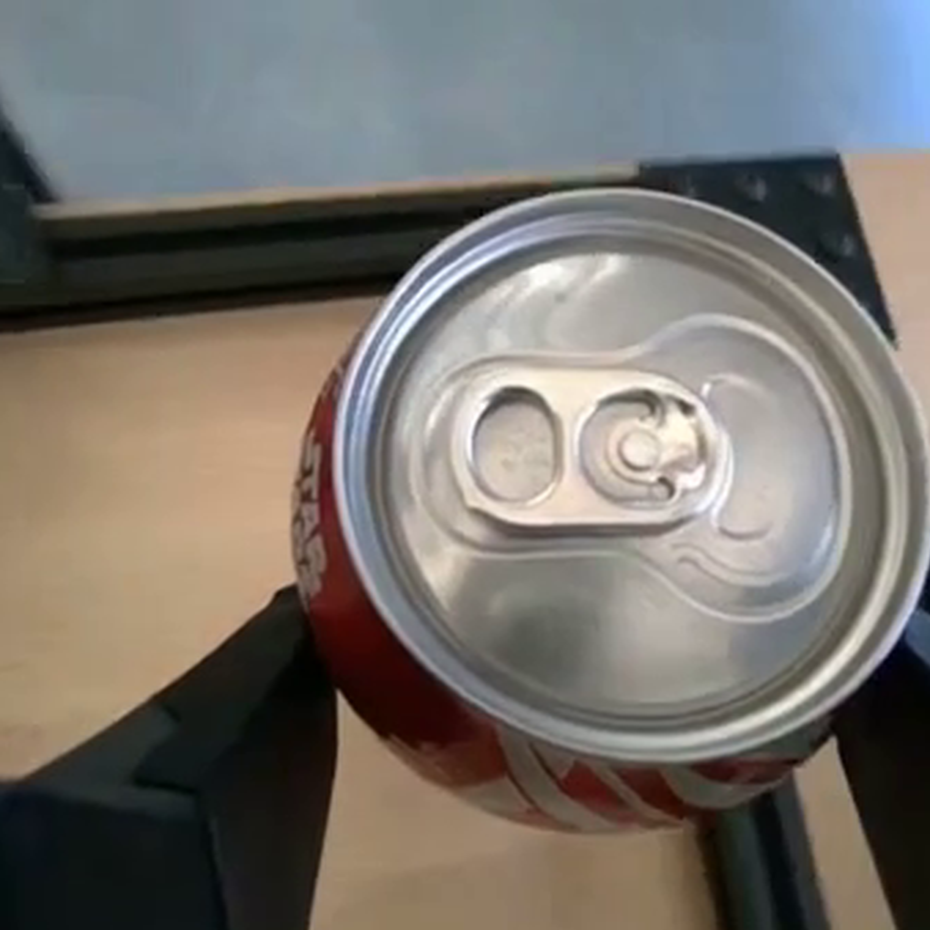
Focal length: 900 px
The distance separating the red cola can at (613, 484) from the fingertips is 3.3 centimetres.
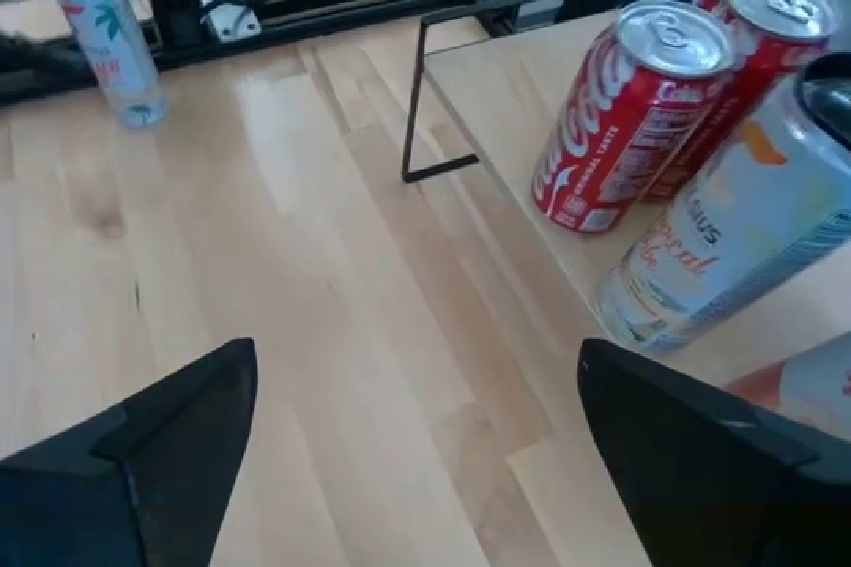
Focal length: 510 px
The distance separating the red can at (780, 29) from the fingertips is 26.5 centimetres.
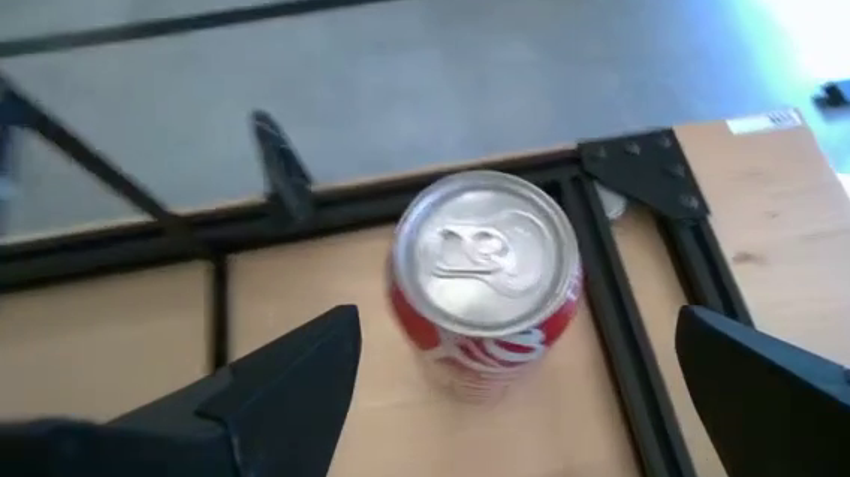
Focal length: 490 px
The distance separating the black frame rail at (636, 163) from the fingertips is 19.7 centimetres.
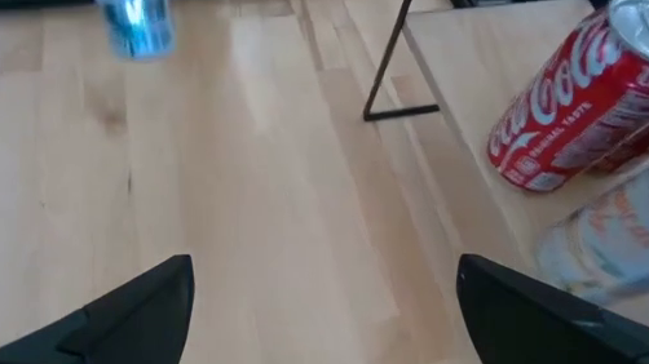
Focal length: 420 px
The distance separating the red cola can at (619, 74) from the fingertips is 20.5 centimetres.
